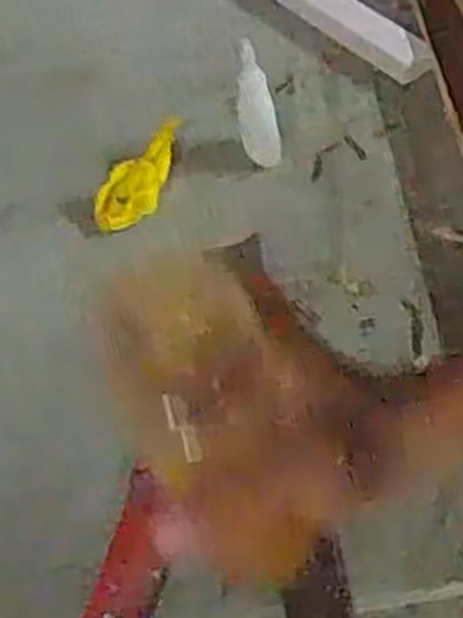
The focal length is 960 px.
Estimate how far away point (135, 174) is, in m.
0.59
